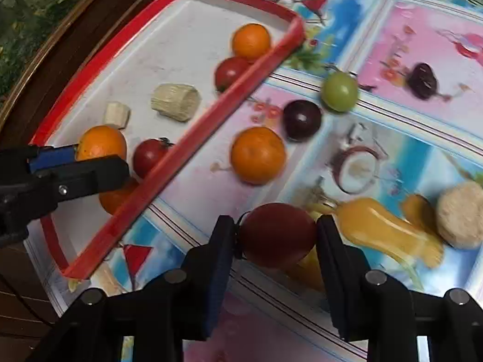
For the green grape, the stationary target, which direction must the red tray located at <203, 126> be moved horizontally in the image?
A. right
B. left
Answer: A. right
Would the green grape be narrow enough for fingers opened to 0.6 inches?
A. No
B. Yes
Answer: A. No
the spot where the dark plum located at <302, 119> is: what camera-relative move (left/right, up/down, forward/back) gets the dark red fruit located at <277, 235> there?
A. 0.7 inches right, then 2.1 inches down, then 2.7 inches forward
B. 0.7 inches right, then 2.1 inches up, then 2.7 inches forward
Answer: B. 0.7 inches right, then 2.1 inches up, then 2.7 inches forward
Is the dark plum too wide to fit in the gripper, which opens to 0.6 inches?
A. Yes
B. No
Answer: A. Yes
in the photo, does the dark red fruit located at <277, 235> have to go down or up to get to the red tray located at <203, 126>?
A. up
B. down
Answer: A. up
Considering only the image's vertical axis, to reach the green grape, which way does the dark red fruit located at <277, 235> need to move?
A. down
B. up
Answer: B. up
